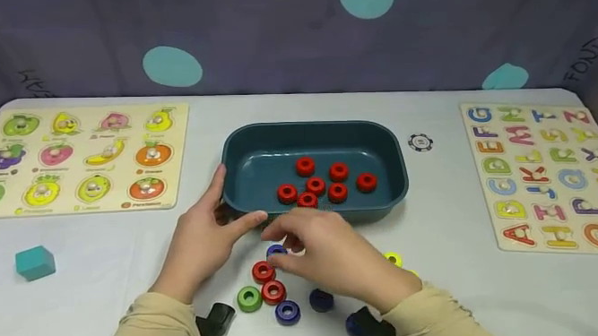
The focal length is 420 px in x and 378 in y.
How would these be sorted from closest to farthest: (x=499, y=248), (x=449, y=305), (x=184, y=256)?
(x=449, y=305), (x=184, y=256), (x=499, y=248)

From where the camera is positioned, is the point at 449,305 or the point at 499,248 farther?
the point at 499,248

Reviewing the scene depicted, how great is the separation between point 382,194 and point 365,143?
0.089 meters

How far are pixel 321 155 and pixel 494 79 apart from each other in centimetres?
36.3

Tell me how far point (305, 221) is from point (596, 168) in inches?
19.39

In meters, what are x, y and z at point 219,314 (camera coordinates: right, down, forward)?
(-0.087, 0.180, 0.481)

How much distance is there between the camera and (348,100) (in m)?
0.794

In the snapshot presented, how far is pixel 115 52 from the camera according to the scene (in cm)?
65.0

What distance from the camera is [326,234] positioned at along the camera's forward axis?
15.68 inches

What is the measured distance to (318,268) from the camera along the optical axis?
392 mm

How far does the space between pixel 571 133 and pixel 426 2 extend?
341 millimetres

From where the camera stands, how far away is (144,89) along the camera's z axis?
714mm

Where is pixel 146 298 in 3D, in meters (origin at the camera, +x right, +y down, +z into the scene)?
(-0.151, 0.143, 0.433)

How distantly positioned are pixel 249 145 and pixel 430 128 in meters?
0.297

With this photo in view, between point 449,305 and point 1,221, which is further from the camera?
point 1,221

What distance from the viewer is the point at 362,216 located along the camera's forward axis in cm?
56.9

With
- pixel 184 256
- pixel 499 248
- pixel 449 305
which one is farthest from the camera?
pixel 499 248

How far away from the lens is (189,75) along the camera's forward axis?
688 mm

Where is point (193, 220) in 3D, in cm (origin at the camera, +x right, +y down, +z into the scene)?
(-11.8, 6.4, 48.2)

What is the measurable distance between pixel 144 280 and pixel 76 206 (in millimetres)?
157

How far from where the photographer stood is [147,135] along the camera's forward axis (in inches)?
26.58

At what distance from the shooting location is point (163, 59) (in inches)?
26.19
